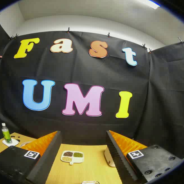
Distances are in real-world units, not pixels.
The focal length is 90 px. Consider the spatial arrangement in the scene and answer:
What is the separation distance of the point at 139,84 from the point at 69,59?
820mm

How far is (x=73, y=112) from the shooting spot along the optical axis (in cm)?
76.9

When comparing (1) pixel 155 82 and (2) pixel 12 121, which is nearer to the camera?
(2) pixel 12 121

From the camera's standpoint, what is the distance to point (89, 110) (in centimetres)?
79.9

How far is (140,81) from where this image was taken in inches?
38.23

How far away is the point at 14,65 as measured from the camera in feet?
2.256

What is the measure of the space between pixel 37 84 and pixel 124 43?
3.699ft

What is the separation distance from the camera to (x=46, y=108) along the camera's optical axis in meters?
0.726

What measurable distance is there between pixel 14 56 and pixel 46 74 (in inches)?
21.41

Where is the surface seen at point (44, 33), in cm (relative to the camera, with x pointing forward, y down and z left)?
(78.0, -81.8, 55.1)

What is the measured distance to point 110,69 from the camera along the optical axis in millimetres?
889

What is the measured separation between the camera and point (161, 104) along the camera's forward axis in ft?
2.795

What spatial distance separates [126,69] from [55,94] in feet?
2.578

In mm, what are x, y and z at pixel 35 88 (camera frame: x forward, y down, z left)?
(720, -43, 510)

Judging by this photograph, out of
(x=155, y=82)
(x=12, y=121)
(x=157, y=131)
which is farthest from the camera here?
(x=155, y=82)

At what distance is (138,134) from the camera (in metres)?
0.940

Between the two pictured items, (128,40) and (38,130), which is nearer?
(38,130)

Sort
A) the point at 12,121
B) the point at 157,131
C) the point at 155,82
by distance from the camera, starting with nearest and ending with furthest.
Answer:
1. the point at 12,121
2. the point at 157,131
3. the point at 155,82

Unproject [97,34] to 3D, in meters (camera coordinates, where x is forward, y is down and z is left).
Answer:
(0.905, -0.804, -0.086)

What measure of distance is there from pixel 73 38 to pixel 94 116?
95.1cm

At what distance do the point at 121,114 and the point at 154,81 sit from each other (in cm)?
64.9

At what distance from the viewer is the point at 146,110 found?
0.965m
